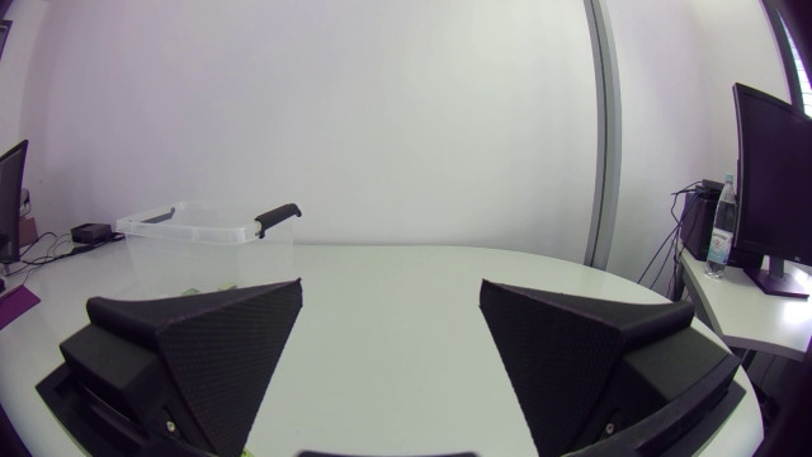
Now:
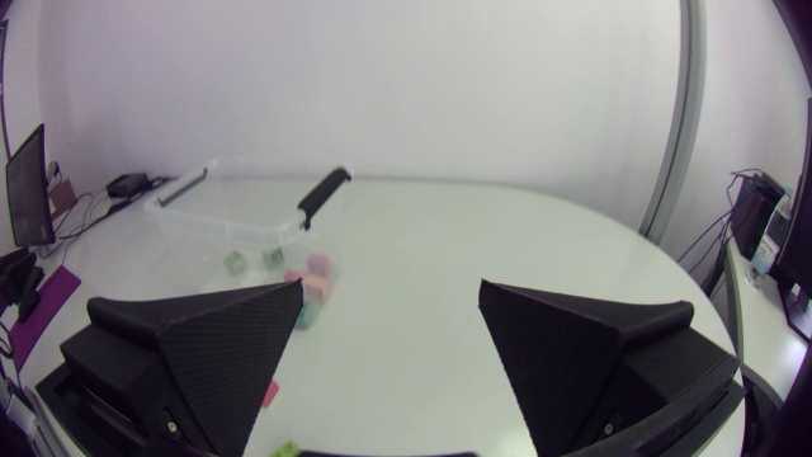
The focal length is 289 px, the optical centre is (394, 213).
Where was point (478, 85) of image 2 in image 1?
[416, 151]
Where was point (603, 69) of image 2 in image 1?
[529, 124]
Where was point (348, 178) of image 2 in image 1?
[298, 214]
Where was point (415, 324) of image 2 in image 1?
[362, 346]
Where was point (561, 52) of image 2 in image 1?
[489, 114]
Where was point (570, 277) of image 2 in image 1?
hidden
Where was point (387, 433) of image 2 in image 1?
[338, 437]
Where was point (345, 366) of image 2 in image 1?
[294, 380]
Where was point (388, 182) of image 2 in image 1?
[337, 244]
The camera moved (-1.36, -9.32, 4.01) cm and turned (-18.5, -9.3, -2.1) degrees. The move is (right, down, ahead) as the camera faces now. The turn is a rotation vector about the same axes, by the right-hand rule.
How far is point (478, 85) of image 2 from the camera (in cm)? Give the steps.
Same point in image 1: (416, 151)
Lens distortion: too large to triangulate
Depth ≈ 62.0 cm
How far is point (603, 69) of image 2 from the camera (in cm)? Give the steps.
Same point in image 1: (529, 124)
Lens distortion: too large to triangulate
Depth ≈ 53.0 cm
